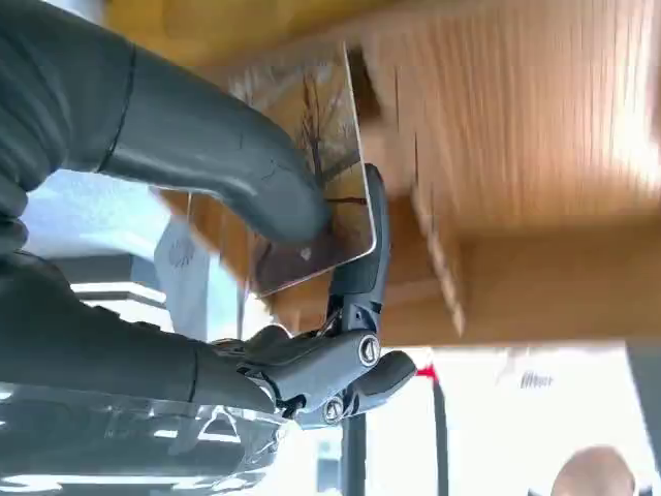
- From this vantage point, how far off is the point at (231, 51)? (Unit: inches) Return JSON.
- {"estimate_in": 5.6}
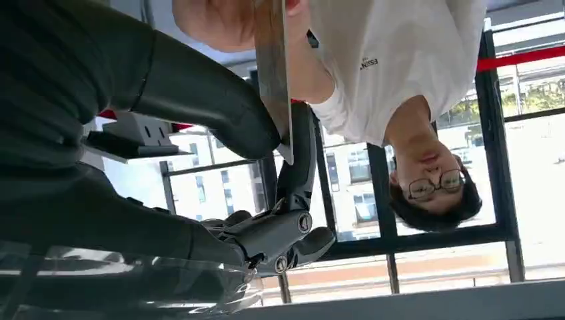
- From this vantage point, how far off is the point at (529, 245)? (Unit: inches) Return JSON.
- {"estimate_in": 111.4}
